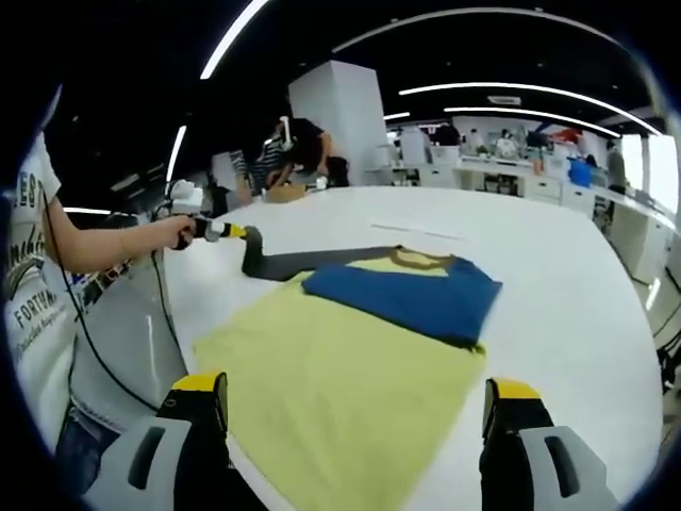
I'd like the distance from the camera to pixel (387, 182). 313.0 cm
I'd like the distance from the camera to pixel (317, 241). 61.7 cm
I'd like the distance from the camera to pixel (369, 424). 17.3 cm
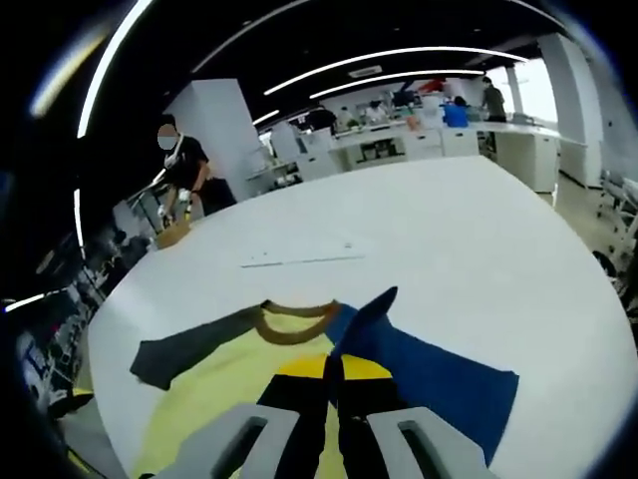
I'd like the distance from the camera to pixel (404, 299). 25.3 cm
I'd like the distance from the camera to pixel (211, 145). 220.3 cm
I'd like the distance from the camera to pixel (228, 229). 77.6 cm
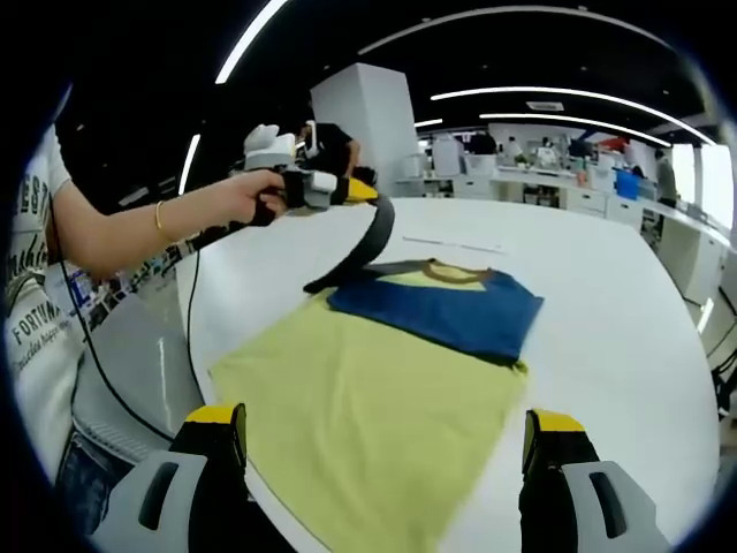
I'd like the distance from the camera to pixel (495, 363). 23.1 cm
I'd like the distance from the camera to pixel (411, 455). 16.8 cm
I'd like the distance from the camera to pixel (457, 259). 48.1 cm
